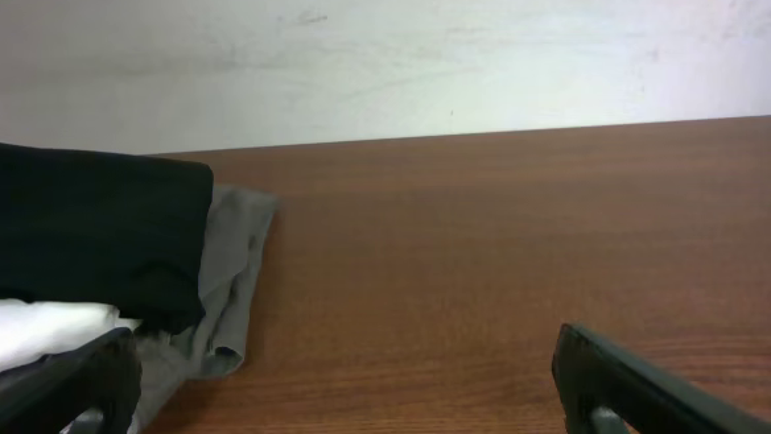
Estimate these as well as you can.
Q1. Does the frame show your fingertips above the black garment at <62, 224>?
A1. No

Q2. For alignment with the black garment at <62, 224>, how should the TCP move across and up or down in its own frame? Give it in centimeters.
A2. Left by 18.8 centimetres, then down by 6.7 centimetres

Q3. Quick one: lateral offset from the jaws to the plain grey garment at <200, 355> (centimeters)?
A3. Left by 9.7 centimetres

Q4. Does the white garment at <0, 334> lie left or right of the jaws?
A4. Left

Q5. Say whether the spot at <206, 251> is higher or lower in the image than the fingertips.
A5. Higher

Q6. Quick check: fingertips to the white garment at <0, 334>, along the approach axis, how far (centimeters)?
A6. 10.9 centimetres

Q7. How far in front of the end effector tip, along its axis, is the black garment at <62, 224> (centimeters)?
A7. 17.1 centimetres

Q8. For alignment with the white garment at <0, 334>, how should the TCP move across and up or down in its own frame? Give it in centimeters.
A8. Left by 19.6 centimetres, then down by 10.2 centimetres

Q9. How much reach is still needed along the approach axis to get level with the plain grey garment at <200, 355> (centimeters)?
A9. 13.2 centimetres

